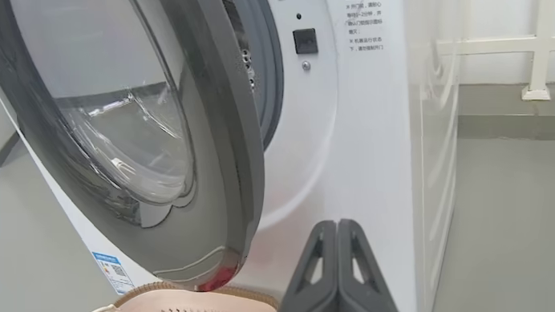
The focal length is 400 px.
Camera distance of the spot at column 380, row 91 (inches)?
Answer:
12.9
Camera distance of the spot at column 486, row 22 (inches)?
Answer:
37.8
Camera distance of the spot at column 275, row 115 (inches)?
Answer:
16.2
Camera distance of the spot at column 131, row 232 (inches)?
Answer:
19.3
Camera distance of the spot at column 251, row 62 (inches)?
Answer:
15.4
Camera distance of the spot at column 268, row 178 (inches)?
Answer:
18.1
